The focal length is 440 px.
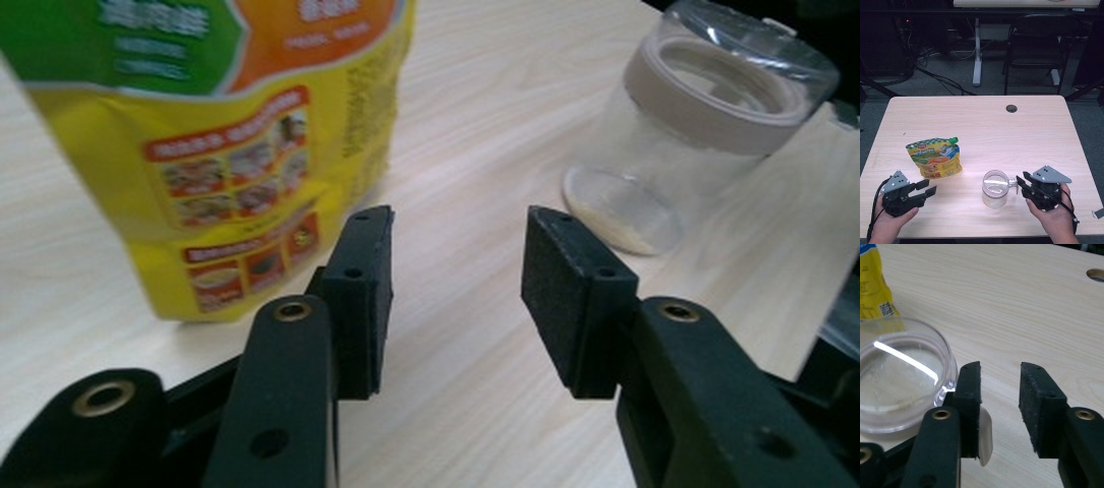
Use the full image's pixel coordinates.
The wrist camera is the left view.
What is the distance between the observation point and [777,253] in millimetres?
277

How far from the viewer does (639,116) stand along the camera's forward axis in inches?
8.34

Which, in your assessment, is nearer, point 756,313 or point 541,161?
point 756,313

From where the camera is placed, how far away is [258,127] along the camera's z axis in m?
0.124

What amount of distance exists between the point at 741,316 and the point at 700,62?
0.136m

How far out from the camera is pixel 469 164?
274mm

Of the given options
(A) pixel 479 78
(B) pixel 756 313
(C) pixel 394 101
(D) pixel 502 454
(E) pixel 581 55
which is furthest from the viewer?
(E) pixel 581 55

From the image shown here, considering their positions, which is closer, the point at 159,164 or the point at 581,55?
the point at 159,164

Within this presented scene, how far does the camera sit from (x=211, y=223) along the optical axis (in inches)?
5.41

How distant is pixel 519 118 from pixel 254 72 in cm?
23.4

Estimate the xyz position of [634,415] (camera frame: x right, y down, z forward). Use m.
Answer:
(0.034, 0.029, 0.074)

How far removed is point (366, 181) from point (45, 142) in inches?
6.69

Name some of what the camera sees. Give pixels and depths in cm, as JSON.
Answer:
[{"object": "pouch", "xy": [234, 131], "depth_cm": 11.7}]

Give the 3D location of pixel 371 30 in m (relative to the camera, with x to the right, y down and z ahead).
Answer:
(-0.019, -0.068, 0.141)

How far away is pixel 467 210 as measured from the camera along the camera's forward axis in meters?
0.248

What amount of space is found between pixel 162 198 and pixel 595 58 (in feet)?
1.296

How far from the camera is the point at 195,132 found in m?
0.111

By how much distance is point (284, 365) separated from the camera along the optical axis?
0.204 ft
